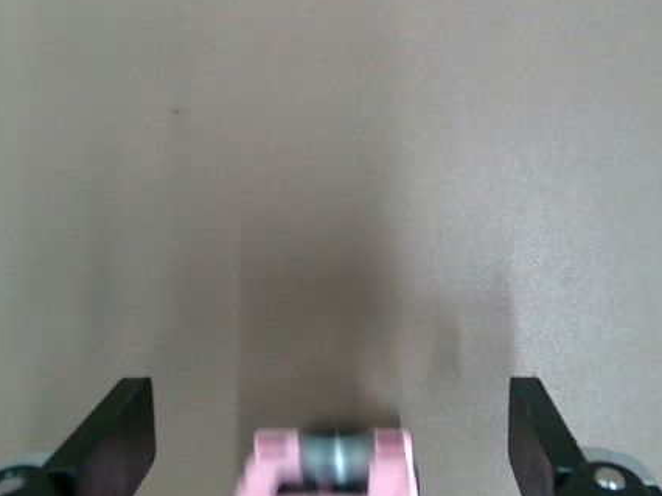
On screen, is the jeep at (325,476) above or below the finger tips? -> below
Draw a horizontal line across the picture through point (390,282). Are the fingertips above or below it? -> below
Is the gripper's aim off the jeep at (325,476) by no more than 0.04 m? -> yep
